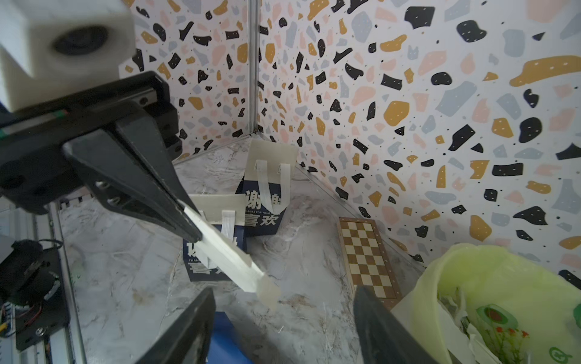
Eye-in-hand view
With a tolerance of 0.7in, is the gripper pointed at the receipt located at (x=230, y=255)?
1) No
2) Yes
1

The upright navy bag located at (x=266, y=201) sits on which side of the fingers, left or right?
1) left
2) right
1

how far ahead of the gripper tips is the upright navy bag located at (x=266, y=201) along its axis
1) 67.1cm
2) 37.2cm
2

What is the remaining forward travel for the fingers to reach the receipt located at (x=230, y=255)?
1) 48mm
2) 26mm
2

